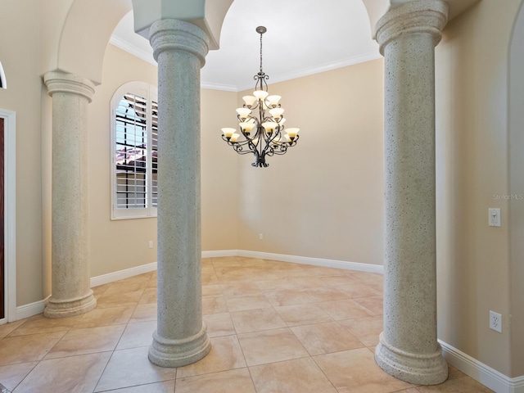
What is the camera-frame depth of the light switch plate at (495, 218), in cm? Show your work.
Edges: (494, 207), (494, 226)
Actual size parallel to the image plane ≈ 12.4 cm
Size in the image = 226 - 207 = 19 px
Focal length ≈ 270 px
Depth = focal length * actual size / size in the image = 270 * 12.4 / 19 = 176.2 cm
